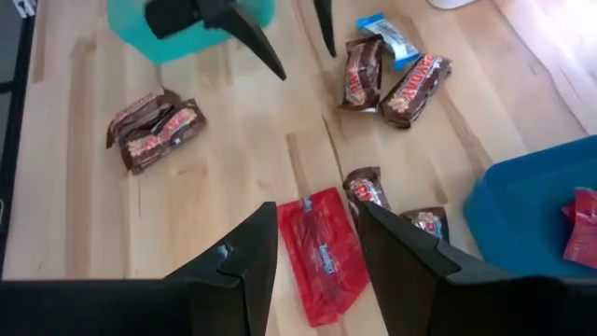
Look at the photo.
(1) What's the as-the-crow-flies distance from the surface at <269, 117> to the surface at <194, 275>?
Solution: 0.285 m
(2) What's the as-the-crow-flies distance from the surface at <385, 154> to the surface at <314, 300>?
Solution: 0.150 m
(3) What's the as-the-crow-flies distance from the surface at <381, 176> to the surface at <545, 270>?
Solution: 0.151 m
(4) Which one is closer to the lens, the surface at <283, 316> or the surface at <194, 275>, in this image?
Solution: the surface at <194, 275>
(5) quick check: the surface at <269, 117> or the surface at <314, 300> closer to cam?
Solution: the surface at <314, 300>
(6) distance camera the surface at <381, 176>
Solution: 0.293 m
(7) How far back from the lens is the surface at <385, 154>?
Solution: 0.300 m
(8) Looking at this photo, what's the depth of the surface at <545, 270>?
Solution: 0.247 m
